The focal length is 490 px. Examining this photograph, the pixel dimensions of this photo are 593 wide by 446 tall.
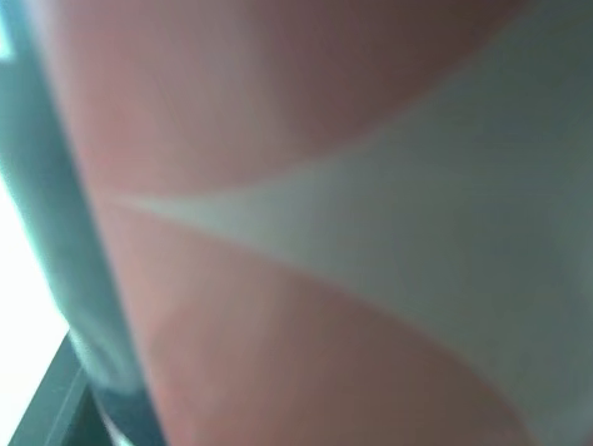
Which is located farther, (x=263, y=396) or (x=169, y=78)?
(x=263, y=396)

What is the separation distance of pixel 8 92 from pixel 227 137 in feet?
0.103

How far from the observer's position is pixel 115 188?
65mm

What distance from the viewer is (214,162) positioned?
60 millimetres

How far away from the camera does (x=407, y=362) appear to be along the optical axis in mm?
74

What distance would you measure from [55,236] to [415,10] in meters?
0.061

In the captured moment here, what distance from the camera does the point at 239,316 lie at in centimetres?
7.1

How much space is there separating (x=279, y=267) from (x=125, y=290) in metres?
0.025

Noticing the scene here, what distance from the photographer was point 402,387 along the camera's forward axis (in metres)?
0.077

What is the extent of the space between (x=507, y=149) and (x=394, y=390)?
0.041 metres

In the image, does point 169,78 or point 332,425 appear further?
point 332,425

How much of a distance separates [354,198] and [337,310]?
17mm

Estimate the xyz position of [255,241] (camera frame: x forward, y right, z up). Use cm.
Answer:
(6.4, -0.5, -0.2)

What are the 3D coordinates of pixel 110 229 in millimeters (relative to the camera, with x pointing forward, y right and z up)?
(70, -26, -1)

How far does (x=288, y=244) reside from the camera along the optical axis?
6.4cm

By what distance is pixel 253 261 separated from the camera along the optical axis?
0.215 feet

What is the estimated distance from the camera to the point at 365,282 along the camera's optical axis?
6.7 cm

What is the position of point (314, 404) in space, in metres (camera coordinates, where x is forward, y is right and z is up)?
(0.079, 0.003, -0.028)

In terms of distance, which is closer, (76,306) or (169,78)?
(169,78)

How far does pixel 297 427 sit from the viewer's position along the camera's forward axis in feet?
0.271

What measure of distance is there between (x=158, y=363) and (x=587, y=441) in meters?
0.077
